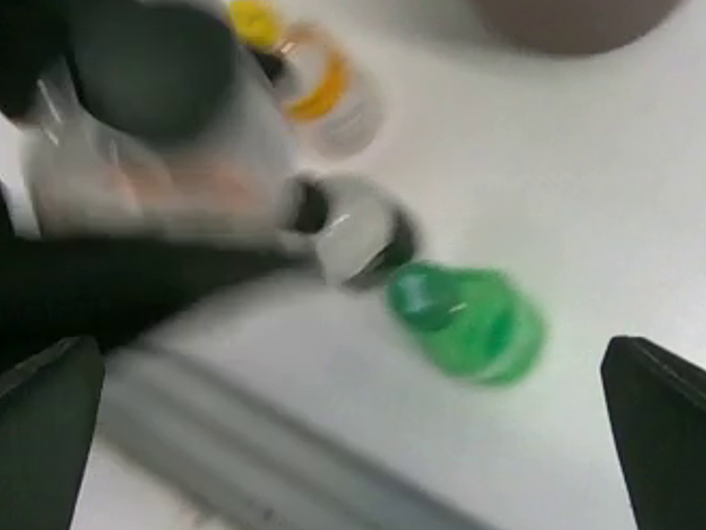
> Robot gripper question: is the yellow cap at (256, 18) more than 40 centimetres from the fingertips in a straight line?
No
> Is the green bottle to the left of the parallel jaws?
No
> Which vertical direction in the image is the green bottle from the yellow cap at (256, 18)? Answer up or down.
Down
